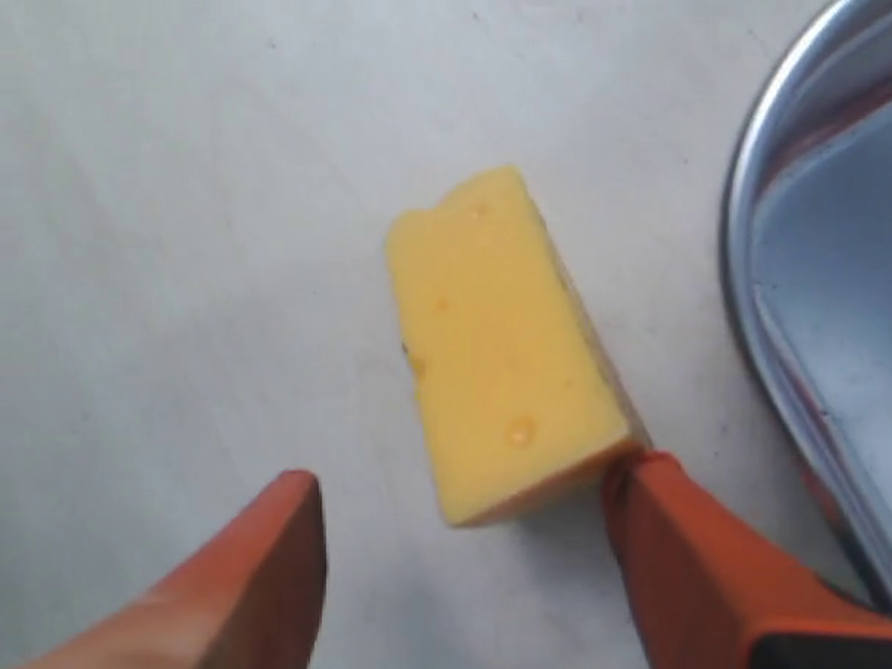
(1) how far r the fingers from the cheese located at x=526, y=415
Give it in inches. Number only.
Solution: 0.9
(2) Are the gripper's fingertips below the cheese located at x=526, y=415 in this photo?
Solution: yes
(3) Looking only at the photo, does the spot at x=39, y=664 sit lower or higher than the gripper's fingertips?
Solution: lower
